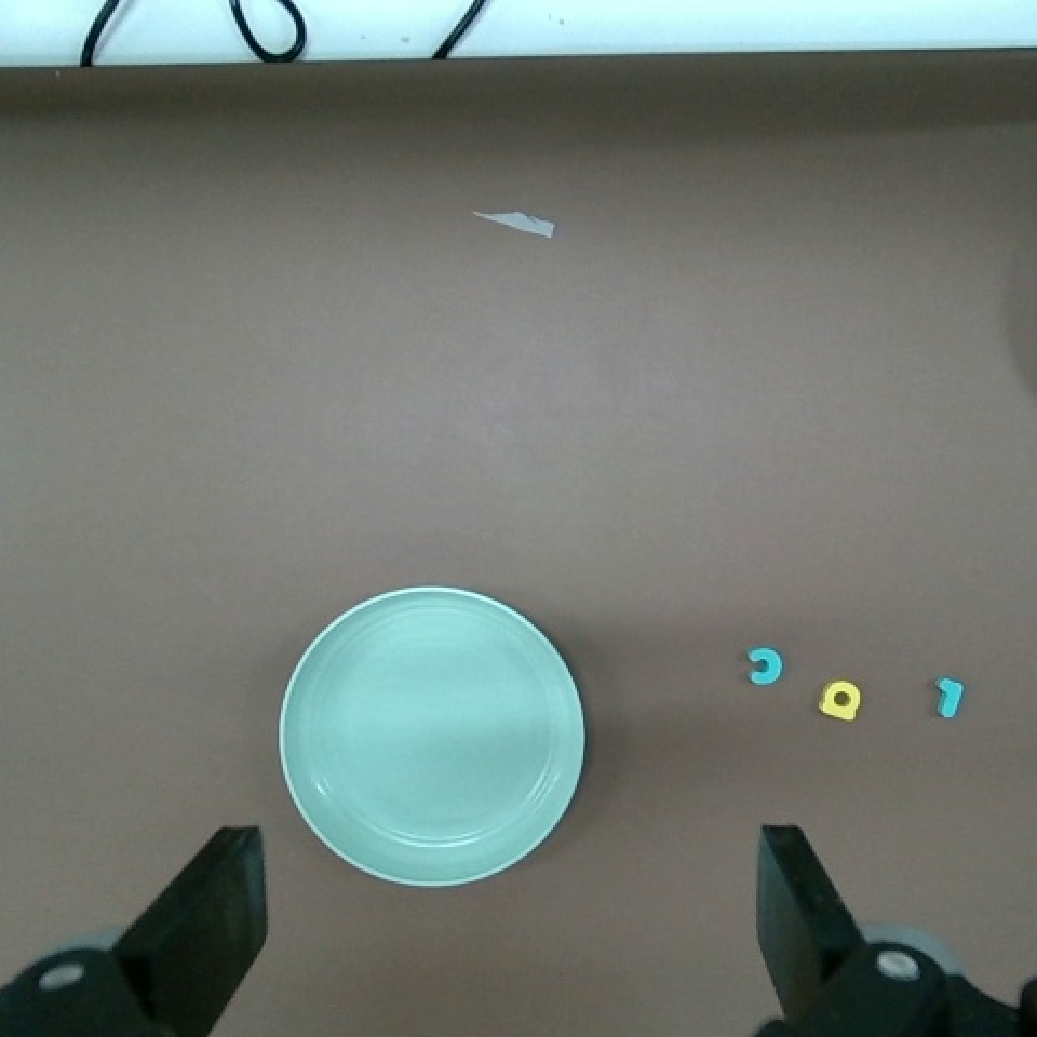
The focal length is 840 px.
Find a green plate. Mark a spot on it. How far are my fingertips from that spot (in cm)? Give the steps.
Where the fingertips would meet: pixel (513, 844), depth ≈ 16.4 cm
Green plate: pixel (433, 718), depth ≈ 56.5 cm
Ahead = object depth - fingertip depth = 56.5 - 16.4 = 40.1 cm
Right of the fingertips ≈ -7.9 cm
Down from the fingertips ≈ 6.6 cm
Distance = √(ahead² + right² + down²) = √(40.1² + (-7.9)² + 6.6²) = 41.4 cm
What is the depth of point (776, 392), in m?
0.56
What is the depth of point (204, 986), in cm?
12.5
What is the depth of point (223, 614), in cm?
56.2
